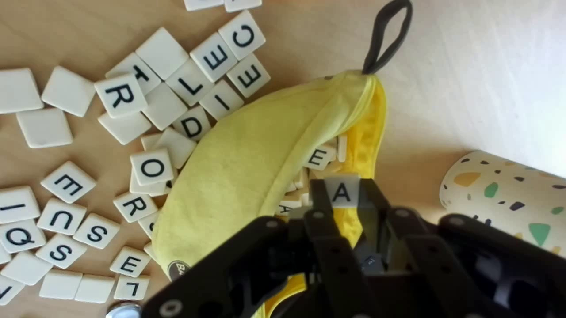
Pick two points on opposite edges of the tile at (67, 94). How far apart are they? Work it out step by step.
Real span: about 1.9 cm
Opposite edges: (61, 109), (77, 74)
Apparent span = sqrt((77 - 61)^2 + (109 - 74)^2) = 38 px
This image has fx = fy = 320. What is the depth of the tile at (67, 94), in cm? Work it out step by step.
Distance from the camera = focal length * real span / apparent span = 320 * 1.9 / 38 = 16.0 cm
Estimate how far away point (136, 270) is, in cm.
20.6
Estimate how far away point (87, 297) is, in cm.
20.3
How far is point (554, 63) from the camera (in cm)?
25.3
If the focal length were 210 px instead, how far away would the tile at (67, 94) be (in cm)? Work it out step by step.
Distance from the camera = focal length * real span / apparent span = 210 * 1.9 / 38 = 10.5 cm
